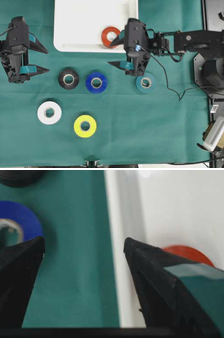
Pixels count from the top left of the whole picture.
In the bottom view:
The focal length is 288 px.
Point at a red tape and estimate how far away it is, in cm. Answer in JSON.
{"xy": [186, 254], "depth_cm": 27.2}
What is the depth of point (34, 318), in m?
0.27
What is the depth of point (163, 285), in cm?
9.9
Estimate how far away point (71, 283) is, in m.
0.28
